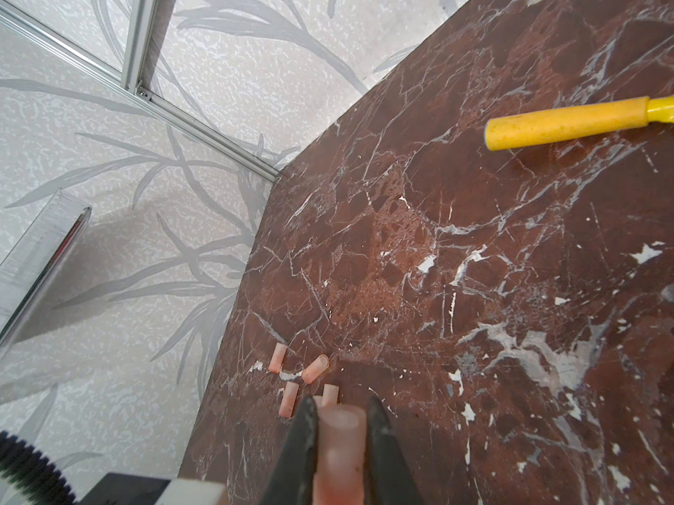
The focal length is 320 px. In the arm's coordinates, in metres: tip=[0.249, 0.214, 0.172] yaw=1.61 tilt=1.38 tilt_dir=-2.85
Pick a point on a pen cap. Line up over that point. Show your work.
Pen cap: pixel (339, 438)
Where the gripper would land: (578, 476)
Gap right in the image ≈ 0.016 m, after correcting for the viewing angle (in raw pixels, the point is left of the landing spot)
Gap up in the image ≈ -0.012 m, after correcting for the viewing angle (in raw pixels, the point is above the landing spot)
Image right, in the arm's axes = (cos(yaw), sin(yaw)) = (cos(1.61), sin(1.61)) = (-0.039, 0.999)
Image up, in the arm's axes = (-sin(yaw), cos(yaw)) = (-0.999, -0.039)
Move = gap right × image right + gap up × image up = 0.016 × (-0.039, 0.999) + (-0.012) × (-0.999, -0.039) = (0.011, 0.016) m
Target = tip + move = (0.249, 0.214) + (0.011, 0.016) = (0.260, 0.230) m
Length of the move = √(0.011² + 0.016²) = 0.019 m
Lined up to begin with (within 0.02 m)? 0.019 < 0.02, so yes
